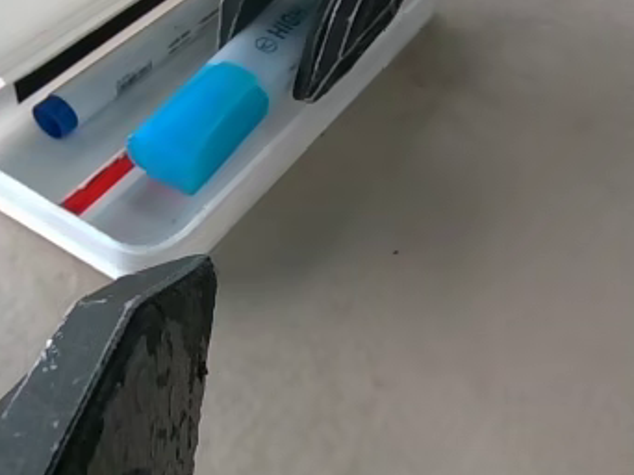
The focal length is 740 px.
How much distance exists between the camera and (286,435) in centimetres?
18.8

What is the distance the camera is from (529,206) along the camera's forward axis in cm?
24.2

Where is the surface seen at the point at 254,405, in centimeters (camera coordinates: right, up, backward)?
(-1.6, -4.4, -19.2)

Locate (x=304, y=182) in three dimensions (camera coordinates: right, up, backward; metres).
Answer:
(-0.004, 0.018, -0.239)

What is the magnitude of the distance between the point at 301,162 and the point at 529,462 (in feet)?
0.388

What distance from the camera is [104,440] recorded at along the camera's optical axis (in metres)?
0.066

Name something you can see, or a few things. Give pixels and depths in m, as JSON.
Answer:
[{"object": "red marker", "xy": [97, 184], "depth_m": 0.238}, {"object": "blue-capped white marker", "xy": [134, 77], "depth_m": 0.267}]

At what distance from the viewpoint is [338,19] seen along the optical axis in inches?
9.29

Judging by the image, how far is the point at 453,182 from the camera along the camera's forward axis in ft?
0.804

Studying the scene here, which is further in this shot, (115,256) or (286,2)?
(286,2)

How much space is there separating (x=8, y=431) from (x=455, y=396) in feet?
0.494

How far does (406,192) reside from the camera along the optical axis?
241 millimetres

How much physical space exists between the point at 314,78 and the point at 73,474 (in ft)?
0.636

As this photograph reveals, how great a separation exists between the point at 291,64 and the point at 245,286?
80mm

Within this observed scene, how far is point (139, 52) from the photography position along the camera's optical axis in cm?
26.3

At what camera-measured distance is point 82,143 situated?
0.821 ft

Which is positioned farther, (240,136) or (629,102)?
(629,102)
